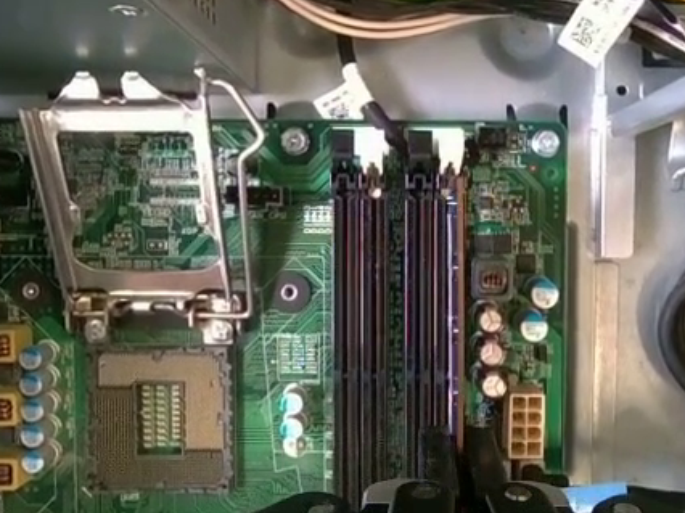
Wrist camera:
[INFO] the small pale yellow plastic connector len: 2 centimetres
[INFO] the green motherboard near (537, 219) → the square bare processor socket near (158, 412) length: 12 centimetres
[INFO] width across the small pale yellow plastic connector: 1 centimetre
